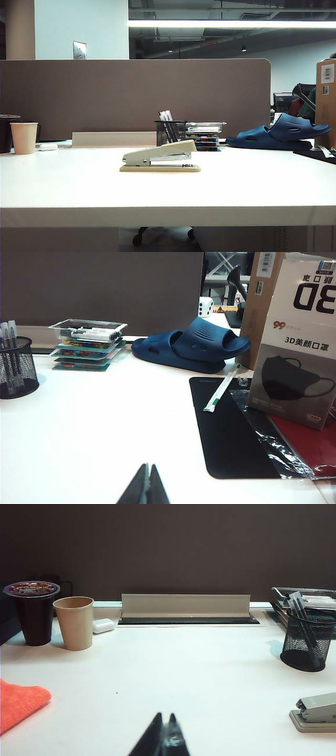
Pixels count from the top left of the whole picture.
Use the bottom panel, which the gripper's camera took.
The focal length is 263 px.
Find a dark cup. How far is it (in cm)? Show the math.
Location: (33, 612)
Edges: (31, 581), (31, 646)
Size in the image = 646 - 581 = 65 px
Physical size ≈ 13.2 cm
Distance from the camera = focal length × physical size / size in the image = 263 × 13.2 / 65 = 53.4 cm
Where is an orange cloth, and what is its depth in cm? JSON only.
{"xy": [18, 703], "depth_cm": 35.4}
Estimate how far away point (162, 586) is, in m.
0.767
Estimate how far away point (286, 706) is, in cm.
39.7
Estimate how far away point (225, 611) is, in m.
0.773
